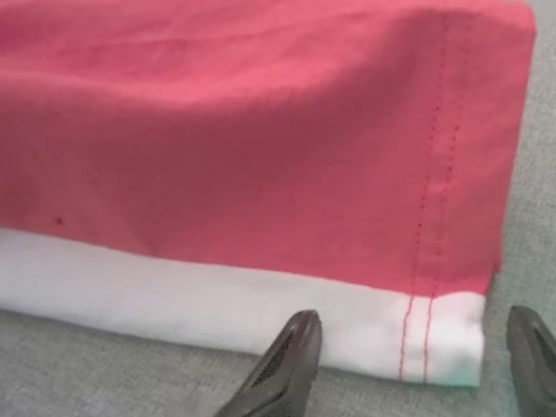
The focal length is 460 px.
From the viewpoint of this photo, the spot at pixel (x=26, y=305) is 14.0 centimetres away.
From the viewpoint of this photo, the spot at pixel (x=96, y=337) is 12.9 centimetres away.
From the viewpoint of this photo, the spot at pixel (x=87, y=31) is 13.5 centimetres away.
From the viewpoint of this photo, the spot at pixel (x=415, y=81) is 9.7 centimetres away.
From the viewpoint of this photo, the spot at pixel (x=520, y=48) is 8.9 centimetres away.
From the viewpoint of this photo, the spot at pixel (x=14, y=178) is 13.8 centimetres away.
